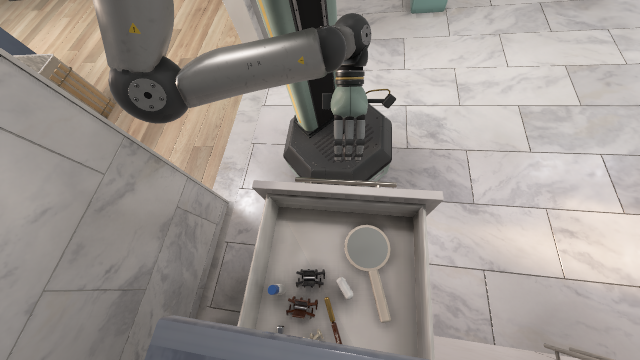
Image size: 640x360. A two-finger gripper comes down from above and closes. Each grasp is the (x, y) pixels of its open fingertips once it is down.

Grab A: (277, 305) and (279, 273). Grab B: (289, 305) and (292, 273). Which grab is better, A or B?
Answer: A

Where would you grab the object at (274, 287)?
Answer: [[277, 299], [278, 279]]

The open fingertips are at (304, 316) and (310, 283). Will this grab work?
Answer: No

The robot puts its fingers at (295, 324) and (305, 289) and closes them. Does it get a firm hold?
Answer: Yes

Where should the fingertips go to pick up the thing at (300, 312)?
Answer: [[300, 322], [304, 292]]

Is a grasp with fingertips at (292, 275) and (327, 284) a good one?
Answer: Yes

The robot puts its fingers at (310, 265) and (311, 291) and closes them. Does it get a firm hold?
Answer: Yes

